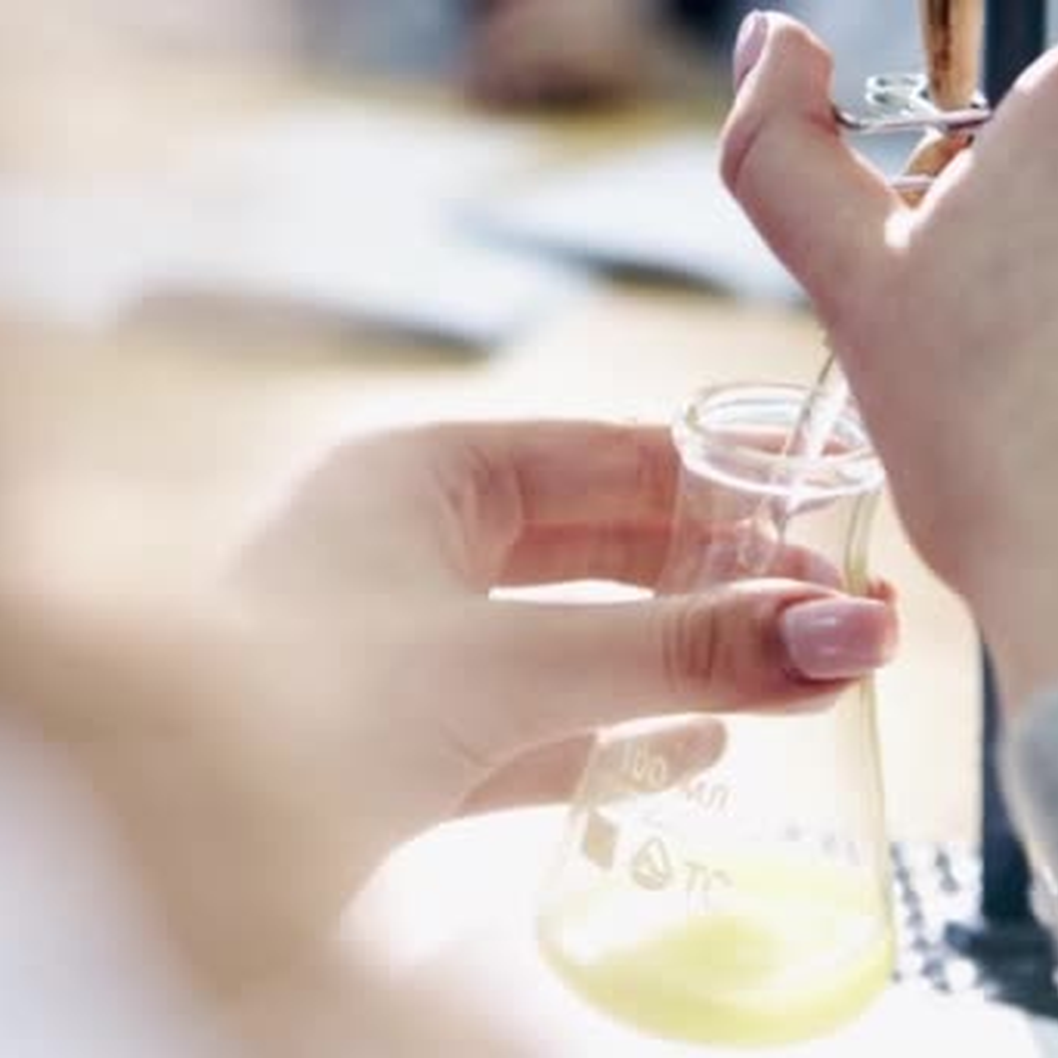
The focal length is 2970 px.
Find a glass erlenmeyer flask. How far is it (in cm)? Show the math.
Location: (740, 796)
Edges: (703, 1037), (784, 388)
Span in pixels = √((784 - 703)² + (1037 - 388)²) = 654 px
True span ≈ 10.6 cm
Distance from the camera = focal length · true span / span in pixels = 2970 · 10.6 / 654 = 48.1 cm
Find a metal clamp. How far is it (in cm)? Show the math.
Location: (907, 119)
Edges: (833, 109), (991, 119)
Span in pixels = √((991 - 833)² + (119 - 109)²) = 158 px
True span ≈ 2.3 cm
Distance from the camera = focal length · true span / span in pixels = 2970 · 2.3 / 158 = 43.2 cm
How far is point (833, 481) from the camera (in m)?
0.467
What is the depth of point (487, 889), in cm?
54.0
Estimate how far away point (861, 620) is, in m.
0.459
